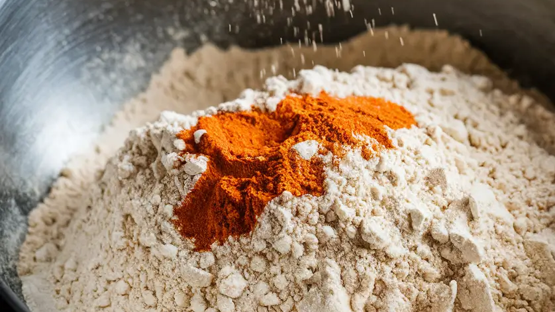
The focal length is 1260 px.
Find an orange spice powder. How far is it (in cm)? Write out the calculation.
Location: (274, 157)
Endpoints: (174, 212), (386, 101)
Size in the image = sqrt((386 - 174)^2 + (212 - 101)^2) = 239 px
Physical size: about 7.9 cm
Distance from the camera = focal length * physical size / size in the image = 1260 * 7.9 / 239 = 41.6 cm
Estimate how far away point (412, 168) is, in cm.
41.5
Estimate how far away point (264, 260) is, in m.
0.397
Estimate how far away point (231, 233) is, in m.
0.402
